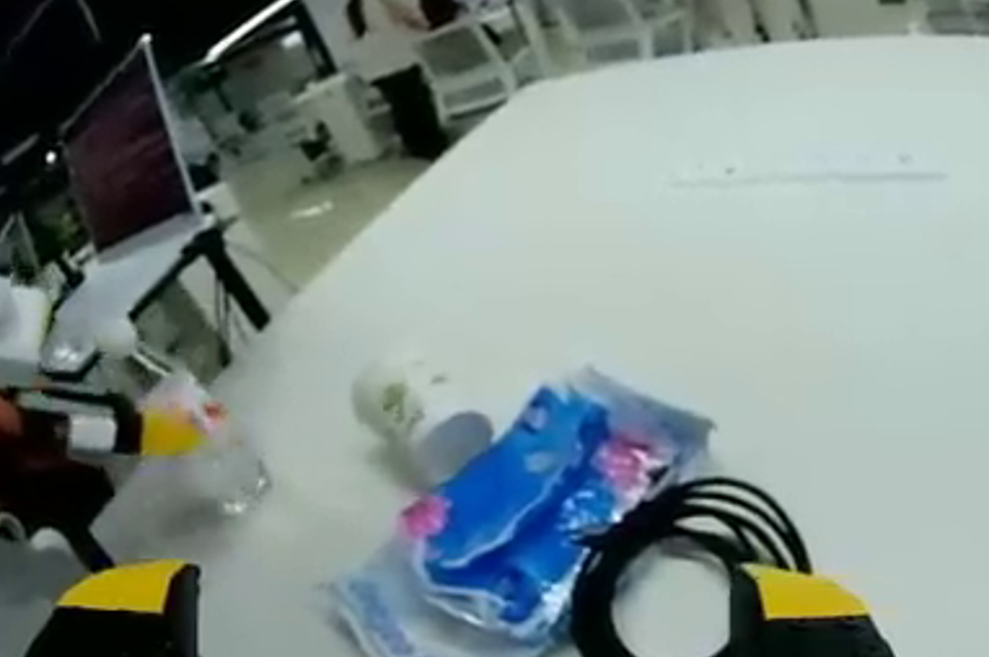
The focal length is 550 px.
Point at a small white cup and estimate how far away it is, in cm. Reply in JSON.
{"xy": [405, 394], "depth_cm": 34.0}
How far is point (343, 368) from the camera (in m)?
0.51
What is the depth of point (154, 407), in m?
0.34
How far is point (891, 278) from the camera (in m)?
0.30
